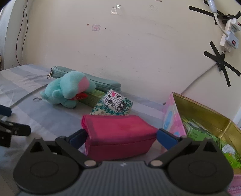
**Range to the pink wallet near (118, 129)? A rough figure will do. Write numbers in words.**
Thirteen centimetres

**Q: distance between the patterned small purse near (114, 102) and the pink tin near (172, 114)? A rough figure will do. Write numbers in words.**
Twelve centimetres

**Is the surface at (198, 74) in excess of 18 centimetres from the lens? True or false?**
True

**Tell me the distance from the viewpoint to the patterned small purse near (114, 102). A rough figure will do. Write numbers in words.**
Twenty-one centimetres

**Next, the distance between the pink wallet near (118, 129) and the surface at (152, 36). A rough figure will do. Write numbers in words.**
Thirty-five centimetres

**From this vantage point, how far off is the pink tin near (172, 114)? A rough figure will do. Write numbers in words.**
Twenty-one centimetres

